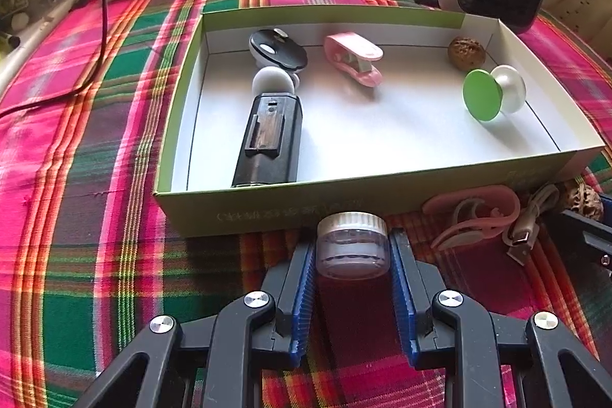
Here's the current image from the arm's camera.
For the pink clip located at <349, 52>, the width is 1.0 inches.
